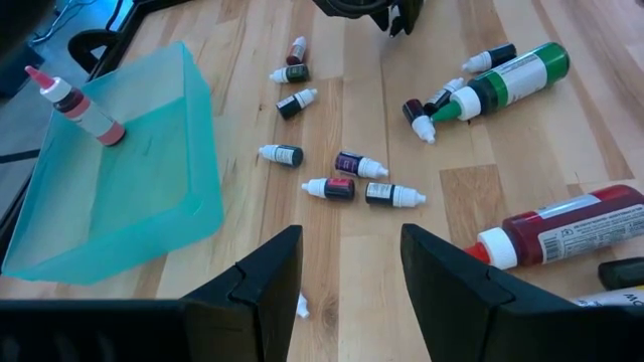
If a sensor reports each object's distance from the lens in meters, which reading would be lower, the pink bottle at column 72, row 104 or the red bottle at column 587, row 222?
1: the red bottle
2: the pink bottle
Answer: 1: the red bottle
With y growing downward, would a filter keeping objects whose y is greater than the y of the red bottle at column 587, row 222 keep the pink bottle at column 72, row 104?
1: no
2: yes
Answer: 1: no
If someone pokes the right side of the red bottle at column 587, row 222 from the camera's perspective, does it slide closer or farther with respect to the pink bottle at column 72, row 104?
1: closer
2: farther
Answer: 1: closer
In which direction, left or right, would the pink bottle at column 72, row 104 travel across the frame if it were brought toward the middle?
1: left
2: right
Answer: 2: right
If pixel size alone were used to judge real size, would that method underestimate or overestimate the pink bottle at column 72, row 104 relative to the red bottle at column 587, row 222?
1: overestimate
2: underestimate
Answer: 2: underestimate
